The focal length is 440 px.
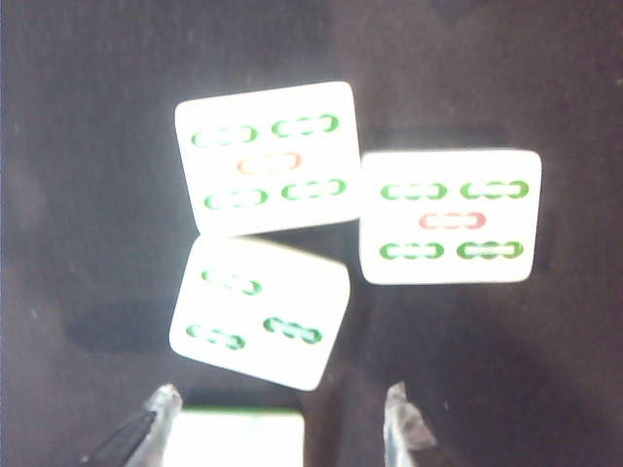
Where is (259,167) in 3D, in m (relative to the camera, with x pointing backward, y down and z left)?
(-0.118, -0.018, 0.016)

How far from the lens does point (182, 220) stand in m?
0.141

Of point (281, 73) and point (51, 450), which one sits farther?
point (51, 450)

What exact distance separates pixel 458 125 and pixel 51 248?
0.135m

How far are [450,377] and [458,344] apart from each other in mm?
12

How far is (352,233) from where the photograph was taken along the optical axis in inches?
5.58

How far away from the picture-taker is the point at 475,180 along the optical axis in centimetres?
11.7

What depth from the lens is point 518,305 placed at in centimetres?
14.7

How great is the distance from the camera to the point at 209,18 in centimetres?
12.7

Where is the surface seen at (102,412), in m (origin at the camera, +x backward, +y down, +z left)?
(-0.159, 0.063, 0.077)

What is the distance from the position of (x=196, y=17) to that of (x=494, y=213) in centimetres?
10.0

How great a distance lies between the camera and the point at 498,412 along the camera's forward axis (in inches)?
6.21

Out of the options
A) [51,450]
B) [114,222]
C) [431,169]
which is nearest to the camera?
[431,169]

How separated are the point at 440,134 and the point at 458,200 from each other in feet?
0.087

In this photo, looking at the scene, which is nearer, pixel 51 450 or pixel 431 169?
pixel 431 169

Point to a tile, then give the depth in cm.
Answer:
[238, 440], 14.9 cm

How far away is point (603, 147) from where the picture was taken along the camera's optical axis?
0.134 meters

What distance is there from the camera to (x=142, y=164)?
13.7 cm
